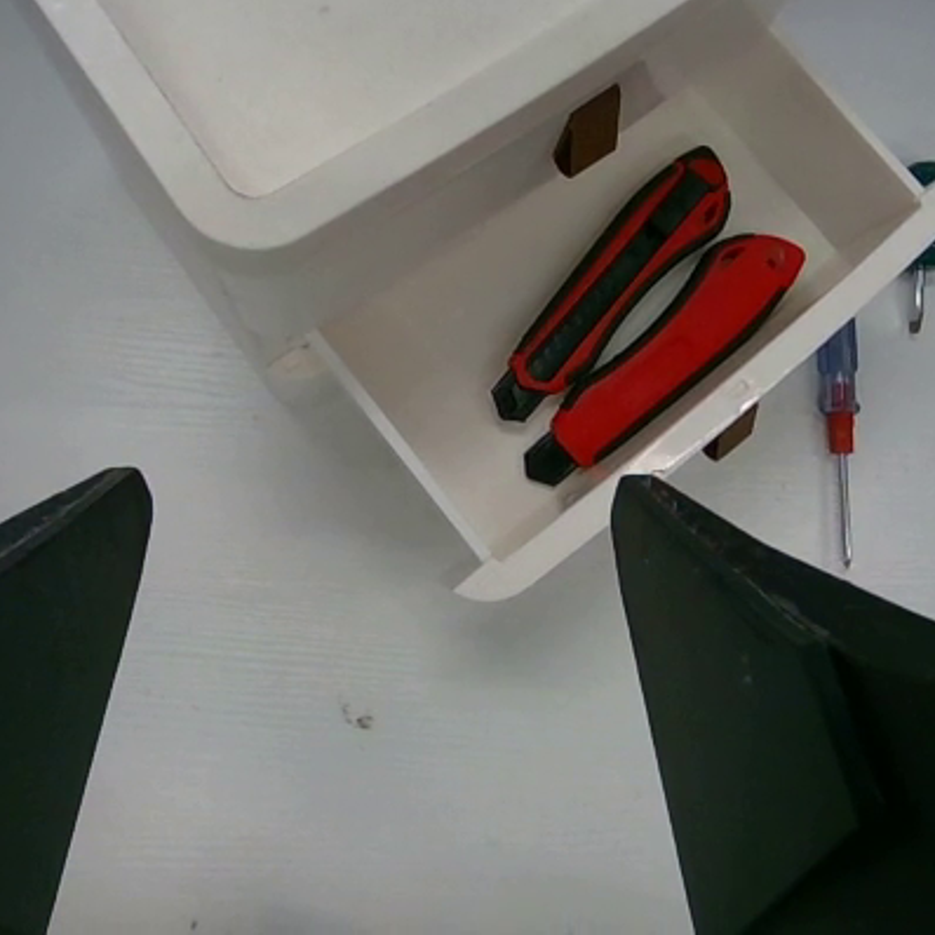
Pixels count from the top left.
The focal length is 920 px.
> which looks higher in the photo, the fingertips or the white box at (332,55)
the white box at (332,55)
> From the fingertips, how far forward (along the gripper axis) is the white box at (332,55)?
6.7 inches
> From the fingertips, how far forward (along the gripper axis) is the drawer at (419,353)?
7.6 inches
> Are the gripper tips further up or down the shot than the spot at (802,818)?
up
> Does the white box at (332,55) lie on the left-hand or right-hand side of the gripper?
left
